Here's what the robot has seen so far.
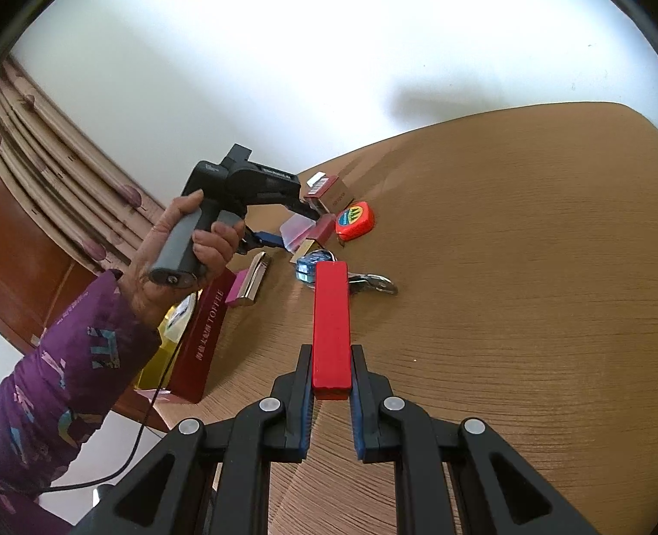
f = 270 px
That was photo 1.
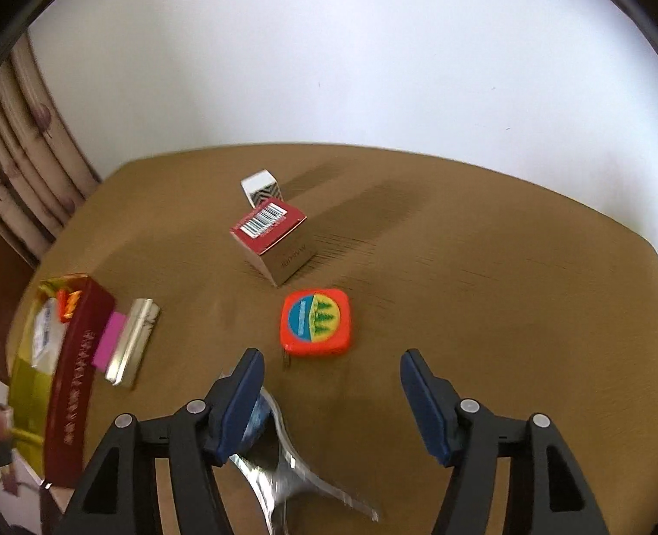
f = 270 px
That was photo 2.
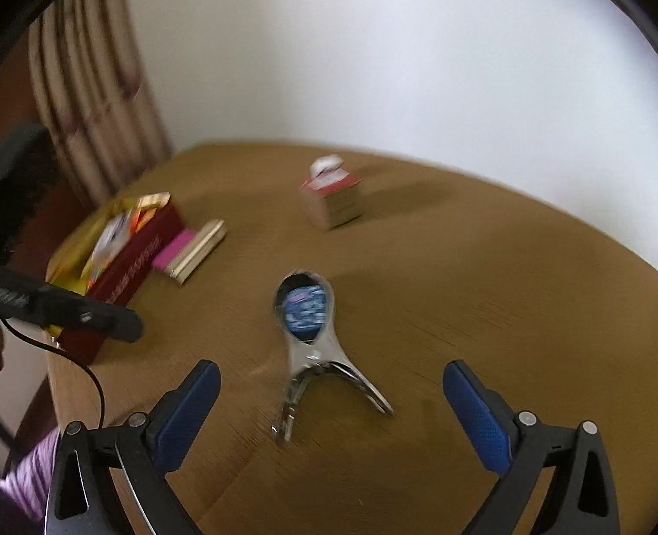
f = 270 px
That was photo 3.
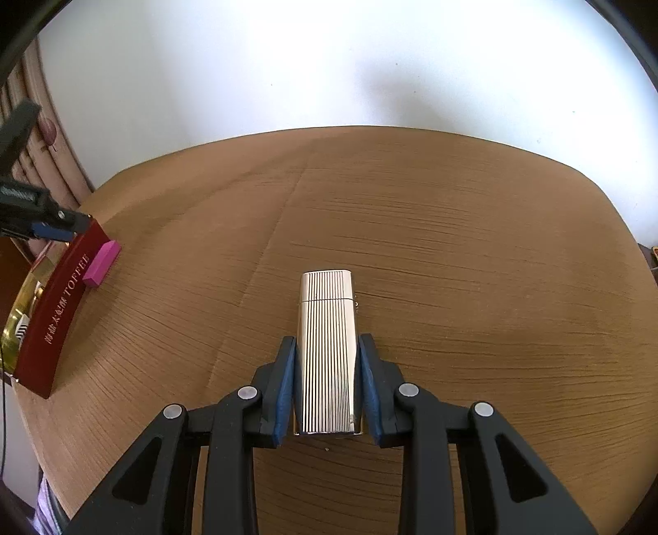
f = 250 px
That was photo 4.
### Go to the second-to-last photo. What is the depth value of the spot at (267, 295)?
21.2 cm

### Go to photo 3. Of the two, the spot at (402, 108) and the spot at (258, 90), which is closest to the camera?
the spot at (402, 108)

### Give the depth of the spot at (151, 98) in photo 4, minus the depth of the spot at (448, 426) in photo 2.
27.4 cm

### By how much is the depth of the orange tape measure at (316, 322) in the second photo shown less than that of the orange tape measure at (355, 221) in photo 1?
12.3 cm

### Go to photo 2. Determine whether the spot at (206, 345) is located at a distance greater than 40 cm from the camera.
no

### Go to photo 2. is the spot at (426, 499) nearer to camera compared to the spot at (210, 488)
no

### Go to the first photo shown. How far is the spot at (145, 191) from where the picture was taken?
91.0 cm

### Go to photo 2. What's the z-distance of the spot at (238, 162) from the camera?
34.3 cm

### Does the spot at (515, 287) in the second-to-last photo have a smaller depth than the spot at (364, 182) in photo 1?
yes

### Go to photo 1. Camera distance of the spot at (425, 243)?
22.6 cm

